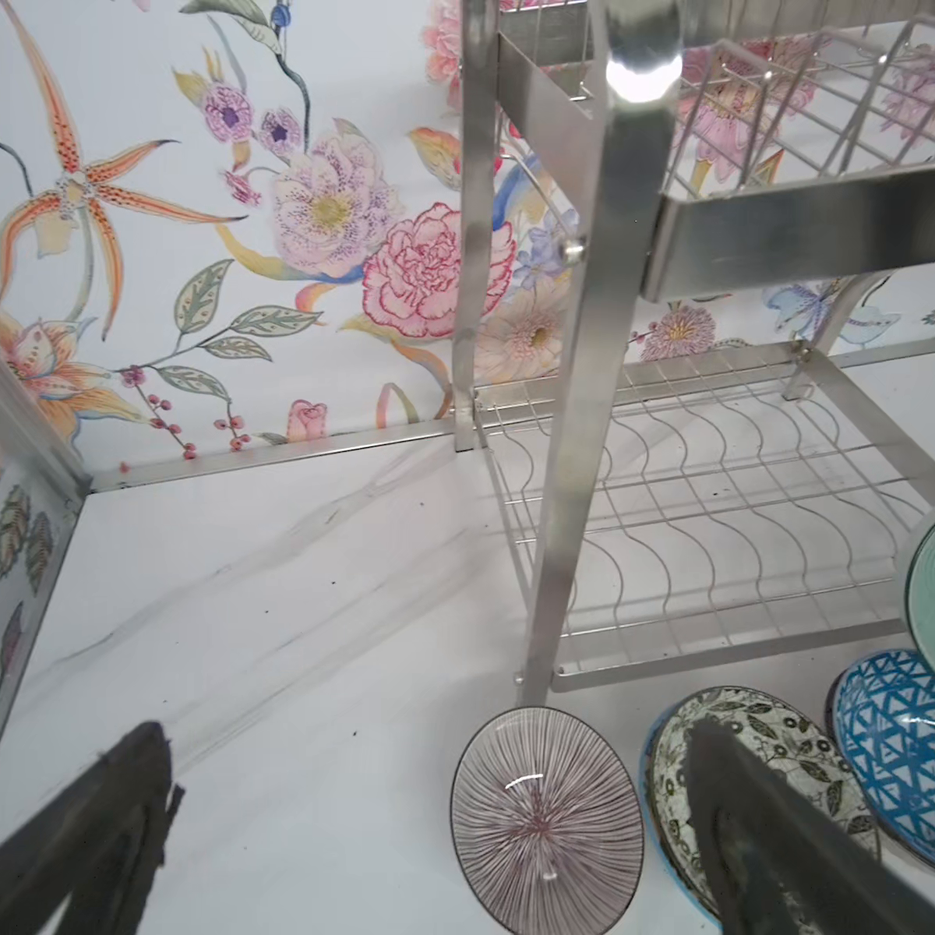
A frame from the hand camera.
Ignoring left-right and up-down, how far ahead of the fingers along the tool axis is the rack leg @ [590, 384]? approximately 4.6 in
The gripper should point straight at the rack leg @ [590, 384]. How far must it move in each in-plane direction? 2.3 in to the right, then 1.0 in up
